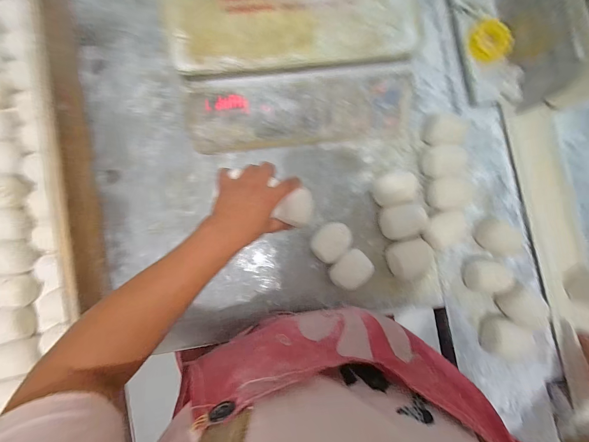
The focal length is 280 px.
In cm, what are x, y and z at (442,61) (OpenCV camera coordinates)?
(25.5, -27.5, 48.5)

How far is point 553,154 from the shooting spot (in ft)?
1.502

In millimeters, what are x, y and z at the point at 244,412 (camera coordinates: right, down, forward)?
(-37, 142, 209)

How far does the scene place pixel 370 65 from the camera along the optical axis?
38.6 centimetres

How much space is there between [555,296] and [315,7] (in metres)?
0.563

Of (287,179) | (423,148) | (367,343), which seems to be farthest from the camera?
(423,148)

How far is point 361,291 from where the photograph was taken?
45.0 cm

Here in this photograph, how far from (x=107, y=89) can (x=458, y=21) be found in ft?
1.965

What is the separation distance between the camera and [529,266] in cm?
45.1

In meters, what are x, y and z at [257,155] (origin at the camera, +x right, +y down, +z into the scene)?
(-0.058, -0.104, 0.445)

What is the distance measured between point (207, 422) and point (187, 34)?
43.0 cm

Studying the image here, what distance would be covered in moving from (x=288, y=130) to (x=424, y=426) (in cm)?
38.2

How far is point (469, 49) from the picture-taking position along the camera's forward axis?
462 millimetres

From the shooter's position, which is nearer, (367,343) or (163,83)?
(367,343)

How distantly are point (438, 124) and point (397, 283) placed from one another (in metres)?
0.261

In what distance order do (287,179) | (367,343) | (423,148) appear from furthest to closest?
(423,148) → (287,179) → (367,343)

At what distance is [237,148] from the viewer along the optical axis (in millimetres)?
439

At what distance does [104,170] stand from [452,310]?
1.924 ft

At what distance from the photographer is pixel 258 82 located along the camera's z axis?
0.388 m

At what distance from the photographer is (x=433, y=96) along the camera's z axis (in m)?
0.473

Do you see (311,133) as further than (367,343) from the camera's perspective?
Yes

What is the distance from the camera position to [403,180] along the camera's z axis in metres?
0.419
